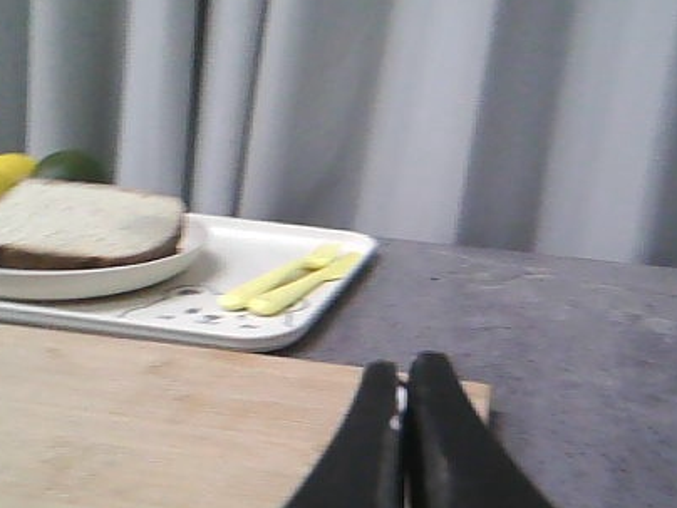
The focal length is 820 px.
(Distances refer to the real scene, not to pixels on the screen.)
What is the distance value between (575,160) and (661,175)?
0.078 m

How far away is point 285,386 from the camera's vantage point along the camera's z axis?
1.419ft

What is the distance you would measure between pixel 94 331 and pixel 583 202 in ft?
1.520

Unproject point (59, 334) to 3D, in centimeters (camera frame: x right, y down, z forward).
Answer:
(-15.7, 4.5, 48.8)

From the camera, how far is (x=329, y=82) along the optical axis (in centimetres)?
81.4

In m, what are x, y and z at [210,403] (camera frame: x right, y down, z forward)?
(-0.061, 0.071, 0.411)

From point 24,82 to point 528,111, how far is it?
54.5 cm

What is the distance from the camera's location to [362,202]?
850 millimetres

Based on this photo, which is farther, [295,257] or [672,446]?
[295,257]

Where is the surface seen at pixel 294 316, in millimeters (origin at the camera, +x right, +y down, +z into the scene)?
(-30, 42, 565)

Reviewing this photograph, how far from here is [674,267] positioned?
2.546 ft

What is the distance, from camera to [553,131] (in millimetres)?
762

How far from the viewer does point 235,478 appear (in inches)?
13.74

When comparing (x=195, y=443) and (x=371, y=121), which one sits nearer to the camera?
(x=195, y=443)

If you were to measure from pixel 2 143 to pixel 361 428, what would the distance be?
3.036 feet

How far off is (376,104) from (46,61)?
33.5 centimetres

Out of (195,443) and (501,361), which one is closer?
(195,443)

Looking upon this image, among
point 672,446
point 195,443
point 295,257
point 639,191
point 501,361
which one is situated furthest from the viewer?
point 639,191

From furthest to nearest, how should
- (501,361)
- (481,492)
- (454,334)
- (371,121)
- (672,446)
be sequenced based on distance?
(371,121), (454,334), (501,361), (672,446), (481,492)

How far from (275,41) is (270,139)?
0.096 m

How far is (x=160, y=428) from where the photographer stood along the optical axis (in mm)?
387

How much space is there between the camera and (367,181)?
33.16 inches

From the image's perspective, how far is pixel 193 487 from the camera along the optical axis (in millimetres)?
343
